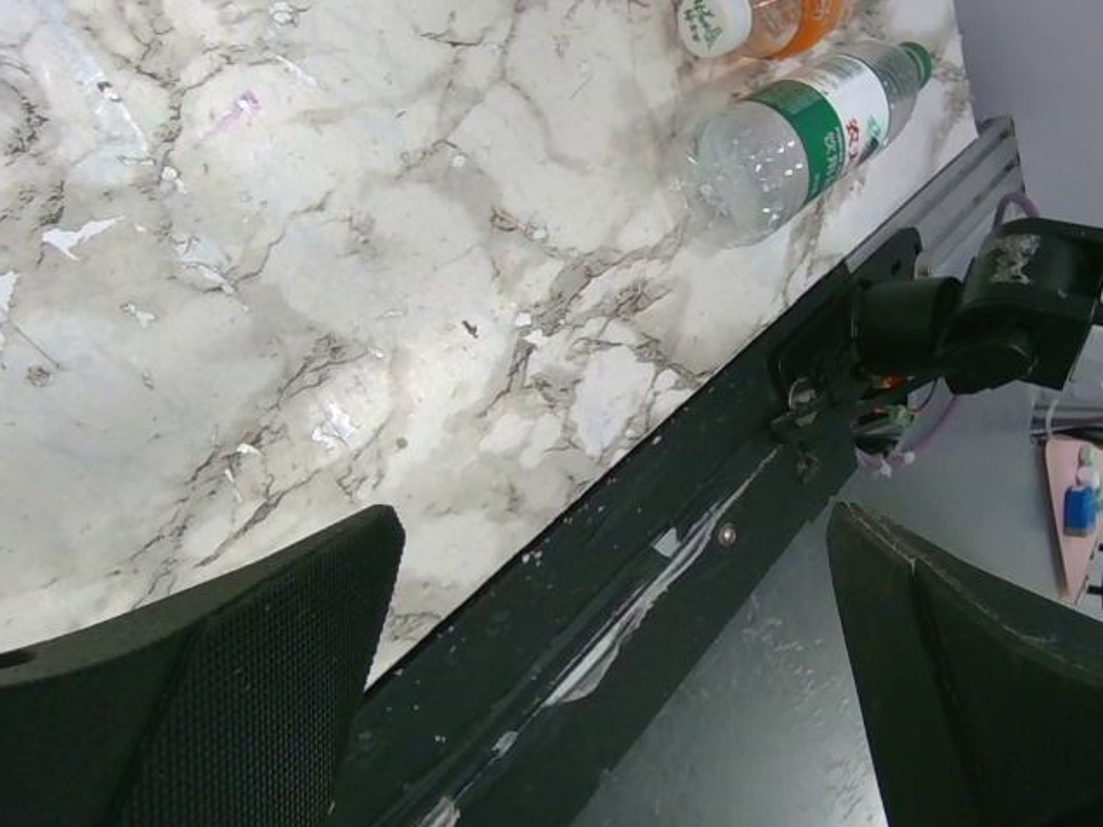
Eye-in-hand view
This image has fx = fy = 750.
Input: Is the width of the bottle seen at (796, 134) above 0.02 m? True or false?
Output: True.
